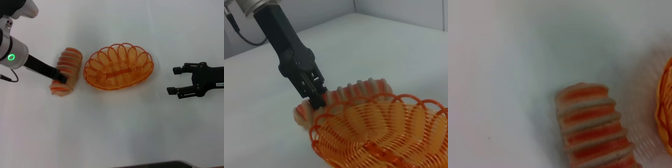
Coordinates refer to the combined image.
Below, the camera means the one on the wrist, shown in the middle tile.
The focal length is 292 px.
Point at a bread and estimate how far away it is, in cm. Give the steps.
Pixel: (356, 89)
Endpoints: (294, 119), (385, 80)
Size in pixels = √((385 - 294)² + (119 - 80)²) = 99 px
Actual size ≈ 14.4 cm
Distance = focal length × actual size / size in pixels = 292 × 14.4 / 99 = 42.5 cm
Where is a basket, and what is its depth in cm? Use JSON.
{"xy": [394, 152], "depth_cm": 33.8}
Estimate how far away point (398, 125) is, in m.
0.37
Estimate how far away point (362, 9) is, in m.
0.94
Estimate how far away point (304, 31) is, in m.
0.91
